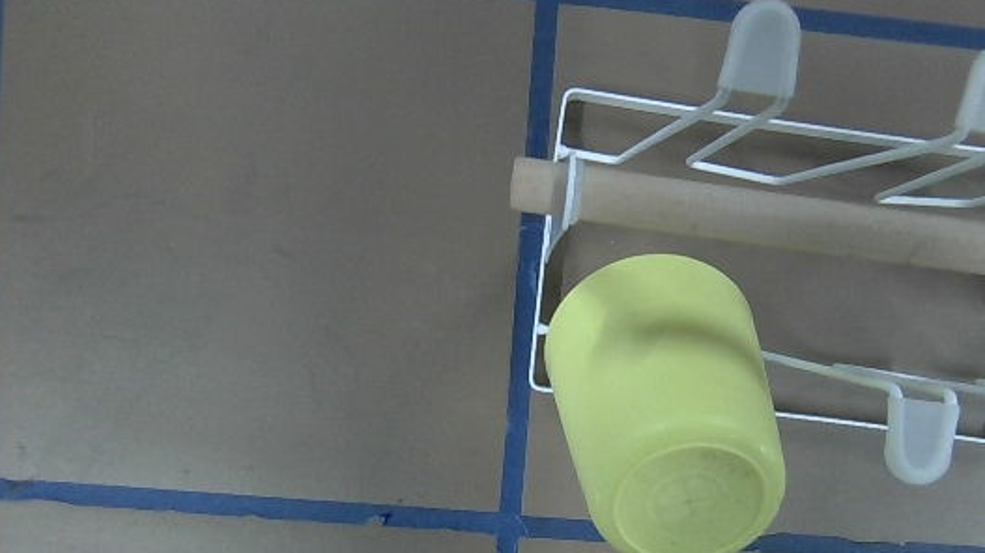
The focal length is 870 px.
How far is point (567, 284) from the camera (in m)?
0.39
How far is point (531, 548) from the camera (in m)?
0.40
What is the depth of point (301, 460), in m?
0.39
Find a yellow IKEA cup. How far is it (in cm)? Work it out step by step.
Location: (658, 376)
Edges: (566, 438), (766, 383)
Size in pixels = sqrt((766 - 566)^2 + (438 - 383)^2) = 207 px
Real size: about 6.3 cm
Distance = focal length * real size / size in pixels = 870 * 6.3 / 207 = 26.5 cm
